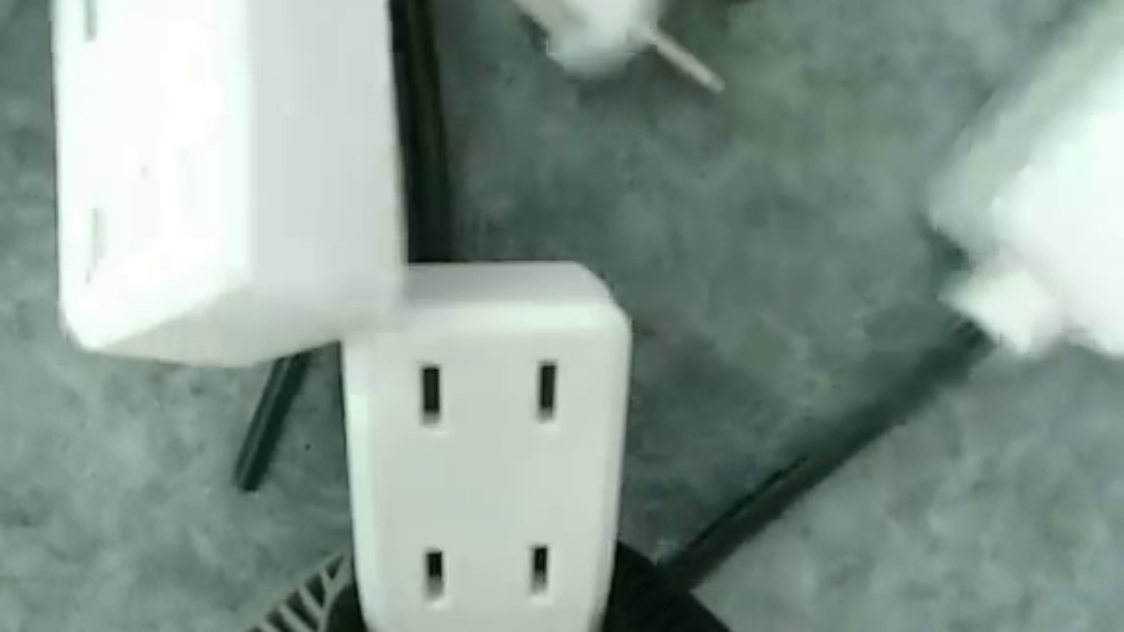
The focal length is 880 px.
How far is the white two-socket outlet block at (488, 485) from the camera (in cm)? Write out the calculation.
True span ≈ 3.0 cm
Opposite edges: (351, 485), (619, 485)
Span in pixels = 619 − 351 = 268 px
Depth = focal length × true span / span in pixels = 880 × 3.0 / 268 = 9.9 cm
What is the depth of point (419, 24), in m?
0.106
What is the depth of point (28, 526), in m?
0.117
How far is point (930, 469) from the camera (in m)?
0.124
